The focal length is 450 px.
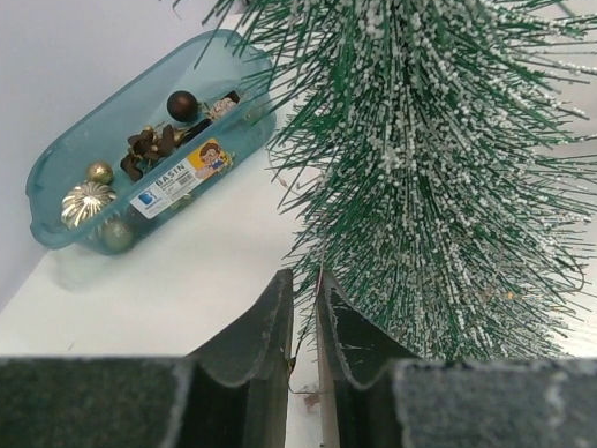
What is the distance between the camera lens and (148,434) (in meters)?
0.031

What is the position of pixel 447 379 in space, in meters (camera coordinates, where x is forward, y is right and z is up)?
(0.033, 0.011, -0.011)

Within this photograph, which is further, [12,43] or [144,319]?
[12,43]

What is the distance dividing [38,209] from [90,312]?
0.160m

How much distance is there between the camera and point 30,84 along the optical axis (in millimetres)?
644

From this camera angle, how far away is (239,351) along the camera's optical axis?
0.270 feet

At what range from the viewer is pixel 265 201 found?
1.778 ft

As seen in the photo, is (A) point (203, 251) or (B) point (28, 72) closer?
(A) point (203, 251)

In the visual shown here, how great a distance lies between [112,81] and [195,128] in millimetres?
184

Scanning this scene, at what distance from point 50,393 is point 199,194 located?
57.4cm

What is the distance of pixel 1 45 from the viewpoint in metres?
0.609

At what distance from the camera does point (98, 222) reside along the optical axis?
1.714 feet

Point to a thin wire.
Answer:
(320,282)

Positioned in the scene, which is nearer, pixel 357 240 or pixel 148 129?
pixel 357 240

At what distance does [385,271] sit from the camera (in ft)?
0.545

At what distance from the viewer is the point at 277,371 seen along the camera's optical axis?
8.0 centimetres

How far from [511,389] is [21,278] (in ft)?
2.534

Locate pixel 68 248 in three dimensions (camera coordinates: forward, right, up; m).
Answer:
(0.658, -0.333, -0.036)
